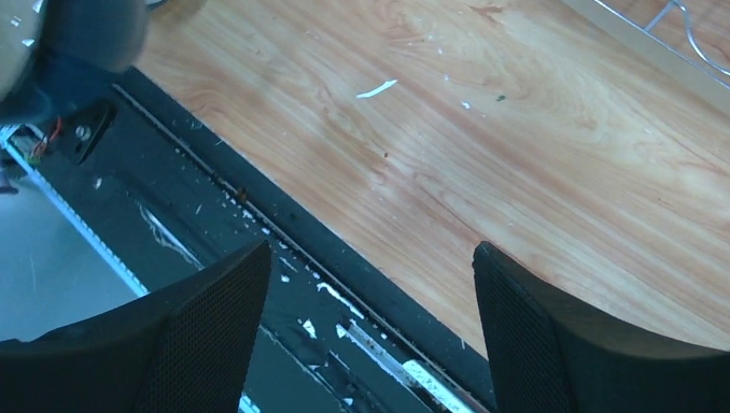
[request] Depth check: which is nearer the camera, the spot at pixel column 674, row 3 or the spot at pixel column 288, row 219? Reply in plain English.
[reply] In the comparison between the spot at pixel column 674, row 3 and the spot at pixel column 288, row 219, the closer to the camera is the spot at pixel column 674, row 3.
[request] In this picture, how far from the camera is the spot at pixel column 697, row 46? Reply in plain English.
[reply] The spot at pixel column 697, row 46 is at a depth of 10.9 in.
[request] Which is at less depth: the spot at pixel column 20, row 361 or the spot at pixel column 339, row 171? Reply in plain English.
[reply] Comparing how far the spot at pixel column 20, row 361 and the spot at pixel column 339, row 171 are from the camera, the nearer is the spot at pixel column 20, row 361.
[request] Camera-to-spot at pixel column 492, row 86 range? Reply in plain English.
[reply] From the look of it, the spot at pixel column 492, row 86 is 12.8 in from the camera.
